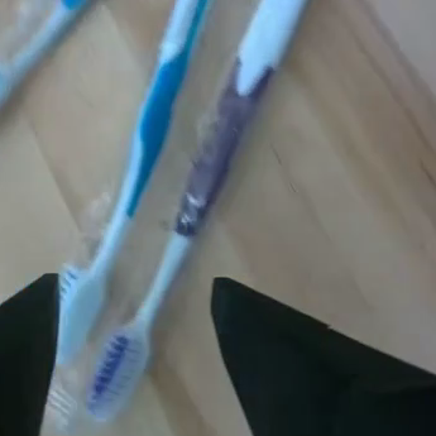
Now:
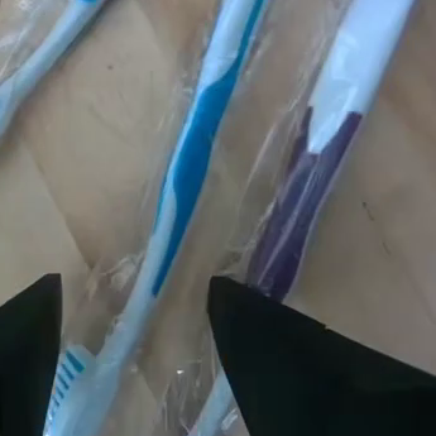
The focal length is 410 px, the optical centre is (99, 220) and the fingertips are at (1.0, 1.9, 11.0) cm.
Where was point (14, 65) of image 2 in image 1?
[13, 50]
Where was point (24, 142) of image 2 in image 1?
[22, 112]
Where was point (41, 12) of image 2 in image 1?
[33, 13]
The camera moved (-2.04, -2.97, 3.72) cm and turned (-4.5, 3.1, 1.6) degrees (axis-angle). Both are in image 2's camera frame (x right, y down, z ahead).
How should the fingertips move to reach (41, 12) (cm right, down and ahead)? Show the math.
In image 1: (33, 13)
Lens distortion: small
With the camera's turn undone = (33, 13) rotated by (4.5, -3.1, -1.6) degrees = (0, -29)
Shift in x = 0 - 41 = -41 px
Pixels from centre = 0 - 99 = -99 px
Depth = (focal length × move right - pixels from centre × move ahead) / shift = (410 × (-2.04) - (-99) × 3.72) / (-41) = (-836.4 - (-368.28)) / (-41) = -468.12 / (-41) = 11.4 cm
Right of the camera = (x - centre x) × depth / focal length = (41 - 99) × 11.4 / 410 = -1.6 cm
Down from the camera = (y - centre y) × depth / focal length = (12 - 220) × 11.4 / 410 = -5.8 cm
Offset = (right, down, depth) - fingertips = (-1.6, -5.8, 11.4) - (1.0, 1.9, 11.0) = (-2.6, -7.7, 0.4) cm
Would closing now pinch that exact spot? no
